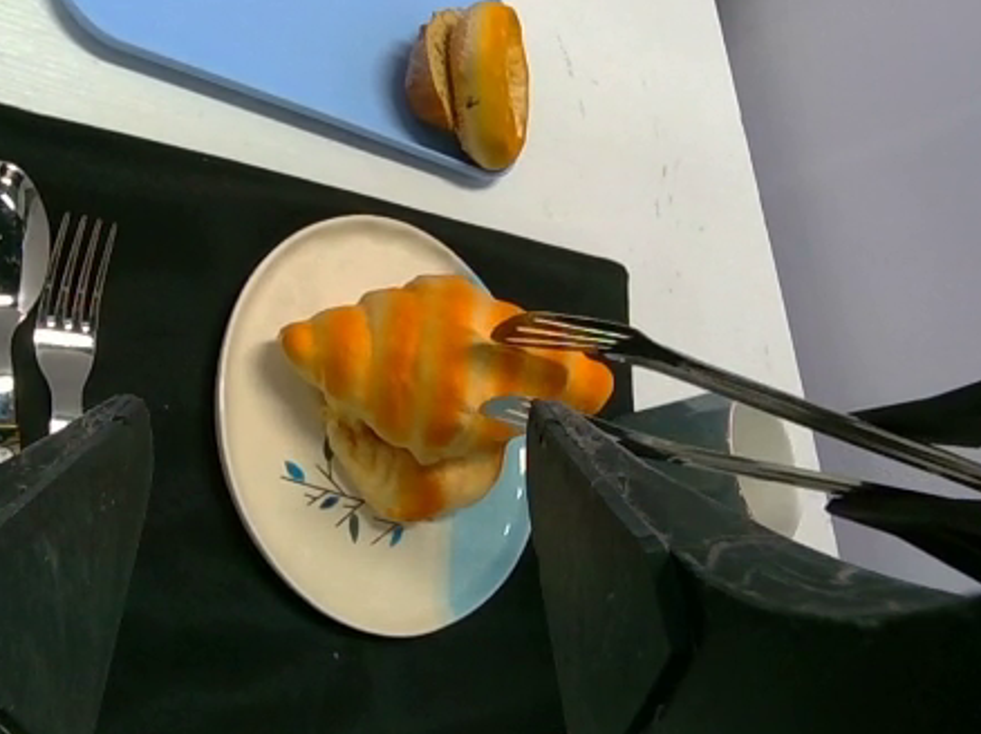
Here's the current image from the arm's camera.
[INFO] the croissant at 406,361 left-right relation to gripper: Right
[INFO] the plate at 386,578 offset from gripper (L/R): 1.4 centimetres right
[INFO] viewer distance to the plate at 386,578: 41.8 centimetres
[INFO] gripper advance to level with the croissant at 406,361: 13.8 centimetres
